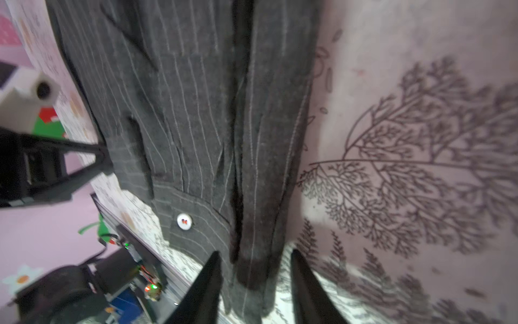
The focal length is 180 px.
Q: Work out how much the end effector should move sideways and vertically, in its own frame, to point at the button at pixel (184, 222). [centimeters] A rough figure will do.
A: Left: 6 centimeters, down: 2 centimeters
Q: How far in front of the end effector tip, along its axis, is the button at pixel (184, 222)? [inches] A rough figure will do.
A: 2 inches
